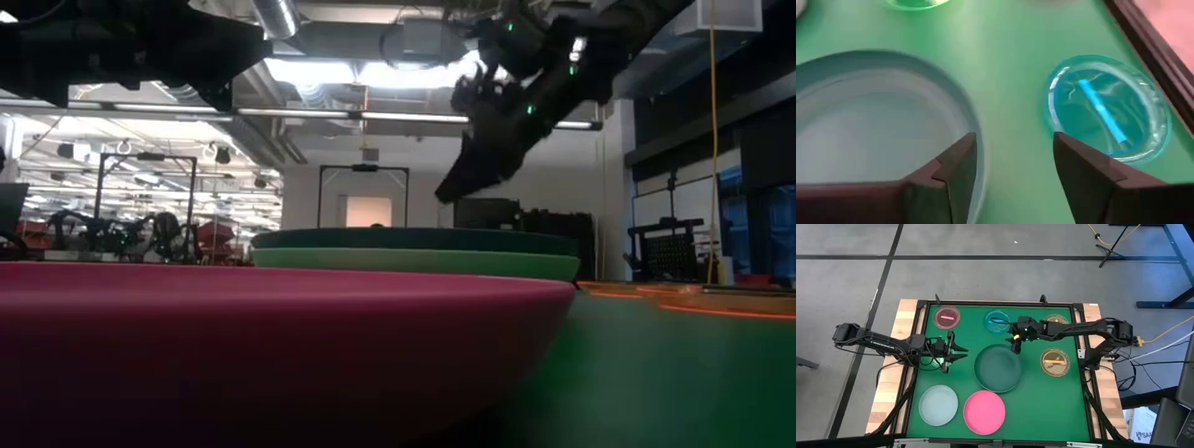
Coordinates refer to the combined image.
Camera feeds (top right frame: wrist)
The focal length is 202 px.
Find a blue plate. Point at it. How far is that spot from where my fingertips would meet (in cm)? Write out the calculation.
Where the fingertips would meet: at (1014, 146), depth ≈ 10.9 cm
Blue plate: at (1107, 106), depth ≈ 25.4 cm
Forward = object depth − fingertip depth = 25.4 − 10.9 = 14.5 cm
Right of the fingertips ≈ 13.2 cm
Down from the fingertips ≈ -2.7 cm
Straight-line distance = √(forward² + right² + down²) = √(14.5² + 13.2² + (-2.7)²) = 19.8 cm
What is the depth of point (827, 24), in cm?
30.7
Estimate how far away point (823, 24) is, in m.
0.306
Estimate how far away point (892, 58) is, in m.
0.237
